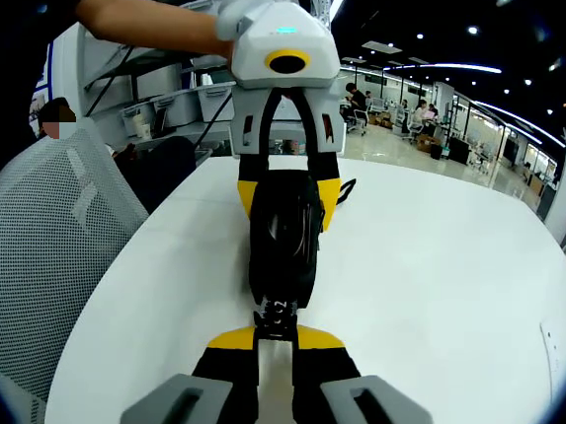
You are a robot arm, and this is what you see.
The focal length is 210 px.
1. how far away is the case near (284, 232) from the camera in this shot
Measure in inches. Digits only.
5.0
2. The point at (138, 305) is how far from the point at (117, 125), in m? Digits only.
1.671
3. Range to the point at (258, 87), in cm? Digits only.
14.8
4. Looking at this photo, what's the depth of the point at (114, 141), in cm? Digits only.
113.7
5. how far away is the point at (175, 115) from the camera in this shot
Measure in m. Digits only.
1.088
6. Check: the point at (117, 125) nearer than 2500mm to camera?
yes
